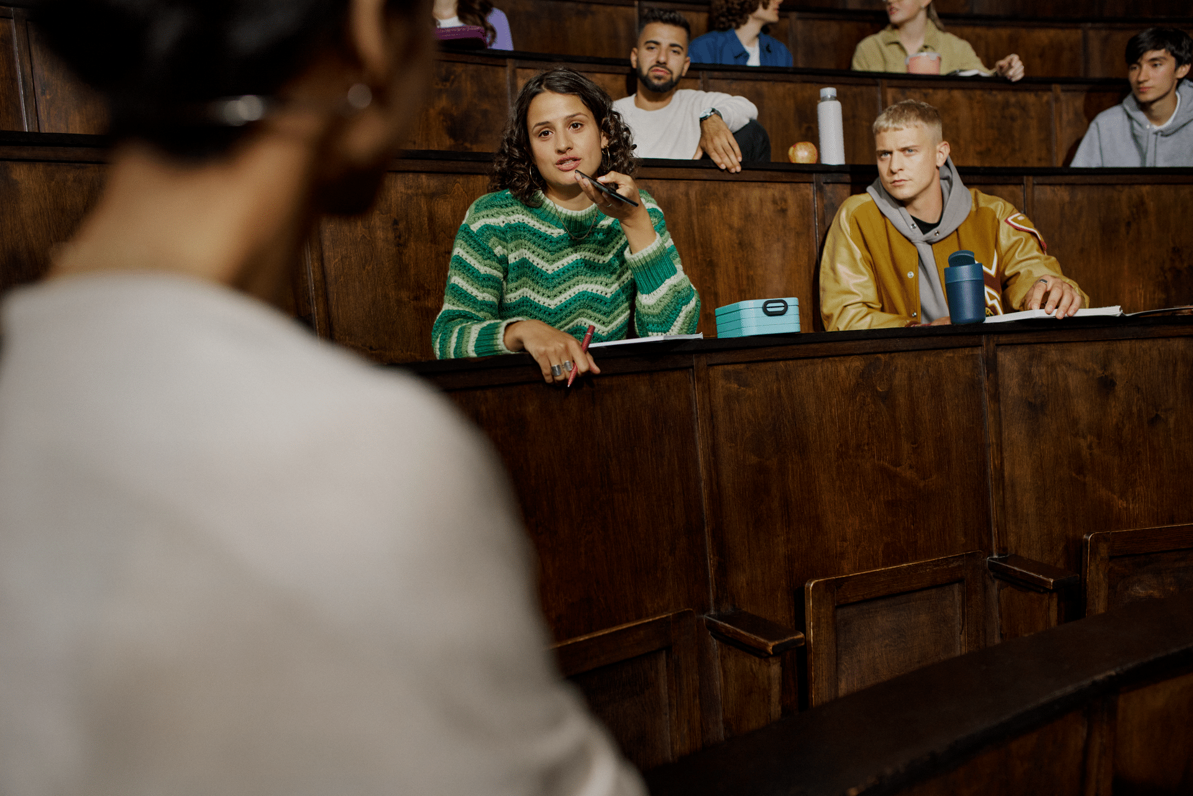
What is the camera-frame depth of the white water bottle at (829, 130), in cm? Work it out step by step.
Edges: (828, 87), (832, 164)
Physical size across the view ≈ 23.4 cm
Size in pixels = √((832 − 828)² + (164 − 87)²) = 77 px
Focal length ≈ 810 px
Depth = focal length × physical size / size in pixels = 810 × 23.4 / 77 = 246.2 cm
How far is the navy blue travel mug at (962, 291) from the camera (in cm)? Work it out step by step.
Edges: (961, 249), (968, 323)
Physical size across the view ≈ 14.2 cm
Size in pixels = √((968 − 961)² + (323 − 249)²) = 74 px
Depth = focal length × physical size / size in pixels = 810 × 14.2 / 74 = 155.4 cm
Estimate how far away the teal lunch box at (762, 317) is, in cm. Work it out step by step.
Edges: (716, 321), (799, 313)
Physical size across the view ≈ 14.5 cm
Size in pixels = √((799 − 716)² + (321 − 313)²) = 83 px
Depth = focal length × physical size / size in pixels = 810 × 14.5 / 83 = 141.5 cm
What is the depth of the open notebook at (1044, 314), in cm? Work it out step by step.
Edges: (986, 317), (1122, 310)
Physical size across the view ≈ 25.4 cm
Size in pixels = √((1122 − 986)² + (317 − 310)²) = 136 px
Depth = focal length × physical size / size in pixels = 810 × 25.4 / 136 = 151.3 cm
